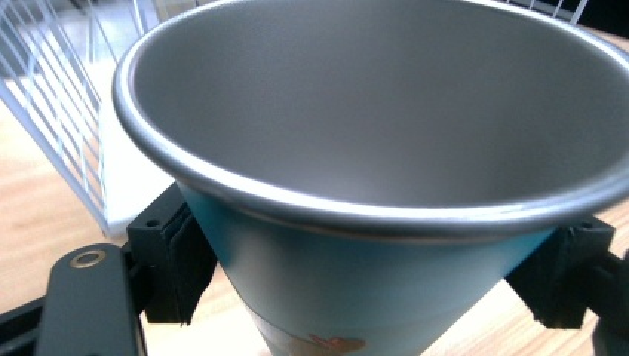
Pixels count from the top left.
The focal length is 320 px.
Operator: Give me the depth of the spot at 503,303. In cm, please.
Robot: 16.5
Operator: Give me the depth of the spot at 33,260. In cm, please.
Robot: 18.8
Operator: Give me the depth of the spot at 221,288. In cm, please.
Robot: 17.3
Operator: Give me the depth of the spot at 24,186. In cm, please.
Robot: 23.1
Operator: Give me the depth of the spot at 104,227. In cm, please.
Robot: 18.9
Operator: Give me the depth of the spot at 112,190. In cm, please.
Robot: 20.9
